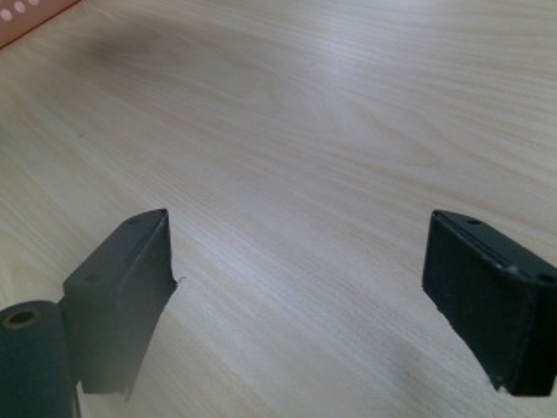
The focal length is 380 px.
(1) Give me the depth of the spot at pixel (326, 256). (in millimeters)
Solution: It's roughly 167mm from the lens.
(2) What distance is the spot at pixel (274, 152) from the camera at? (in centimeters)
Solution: It's about 21.0cm away.
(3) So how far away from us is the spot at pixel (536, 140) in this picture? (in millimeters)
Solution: Approximately 183mm.
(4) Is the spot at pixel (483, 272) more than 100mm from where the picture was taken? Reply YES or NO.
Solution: NO
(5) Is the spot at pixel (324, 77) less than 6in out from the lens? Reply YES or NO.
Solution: NO
